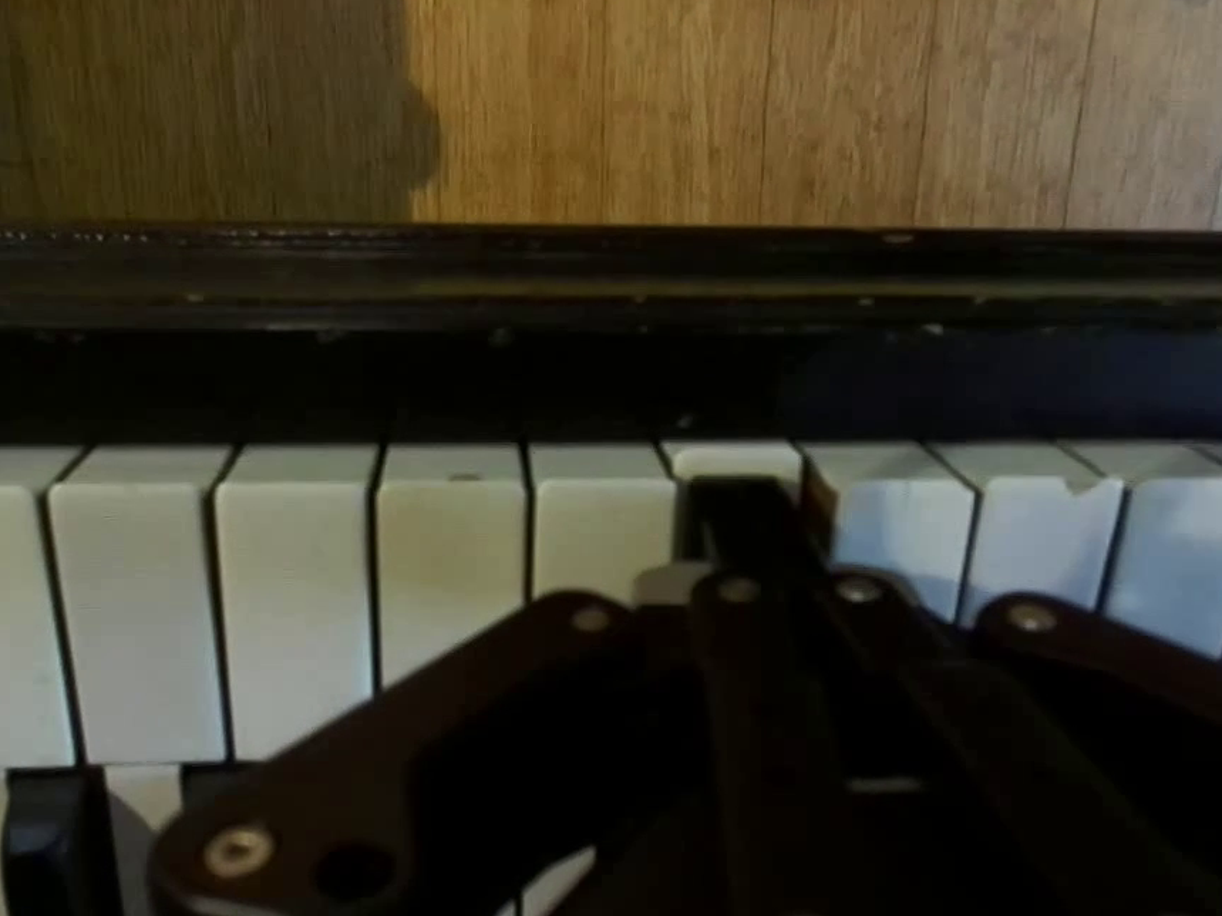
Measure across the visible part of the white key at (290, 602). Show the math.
Physical size: about 2.2 cm
Opposite edges: (222, 602), (369, 602)
Size in the image = 369 - 222 = 147 px
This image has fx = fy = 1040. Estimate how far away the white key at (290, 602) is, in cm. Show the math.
Distance = focal length * physical size / size in the image = 1040 * 2.2 / 147 = 15.6 cm
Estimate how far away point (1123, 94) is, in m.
0.884
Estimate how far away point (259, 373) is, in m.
0.168
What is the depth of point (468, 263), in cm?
20.6
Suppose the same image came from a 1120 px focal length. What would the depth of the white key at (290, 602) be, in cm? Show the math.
Distance = focal length * physical size / size in the image = 1120 * 2.2 / 147 = 16.8 cm
